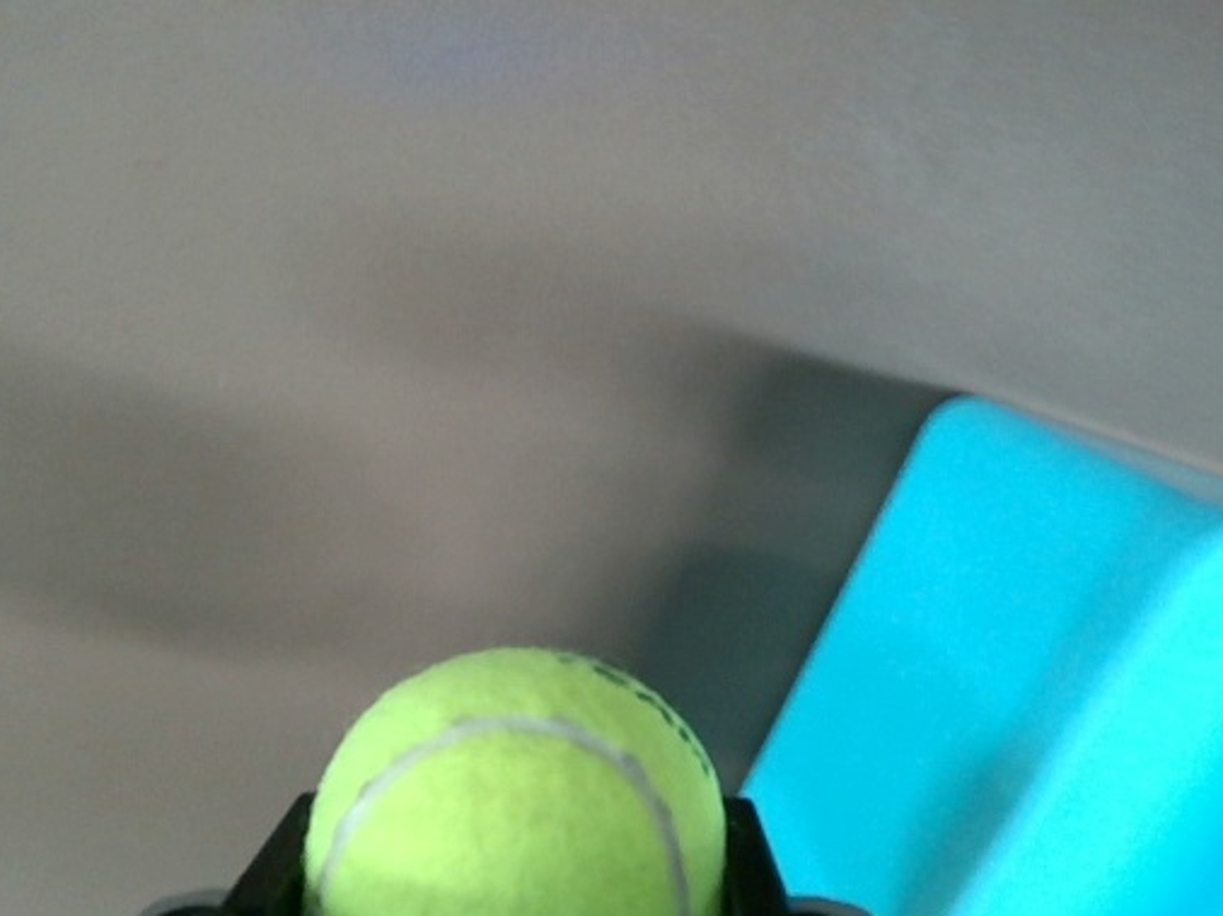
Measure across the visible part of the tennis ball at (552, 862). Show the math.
True size ≈ 5.8 cm
Opposite edges: (305, 862), (723, 862)
Size in the image = 723 - 305 = 418 px
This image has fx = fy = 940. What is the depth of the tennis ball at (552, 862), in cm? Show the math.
Depth = focal length * true size / size in the image = 940 * 5.8 / 418 = 13.0 cm
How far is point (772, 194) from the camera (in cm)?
20.6
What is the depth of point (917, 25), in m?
0.196
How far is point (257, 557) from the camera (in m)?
0.221
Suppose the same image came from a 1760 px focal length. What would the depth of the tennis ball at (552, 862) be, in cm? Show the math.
Depth = focal length * true size / size in the image = 1760 * 5.8 / 418 = 24.4 cm
